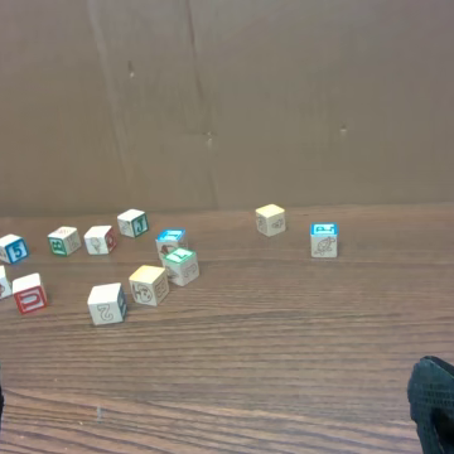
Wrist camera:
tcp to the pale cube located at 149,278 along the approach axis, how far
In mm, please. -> 304
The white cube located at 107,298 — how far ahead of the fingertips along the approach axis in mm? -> 274
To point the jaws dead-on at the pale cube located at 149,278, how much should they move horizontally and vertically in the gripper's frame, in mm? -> 72 left, 163 down
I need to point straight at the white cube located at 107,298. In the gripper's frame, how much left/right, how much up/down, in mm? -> 110 left, 169 down
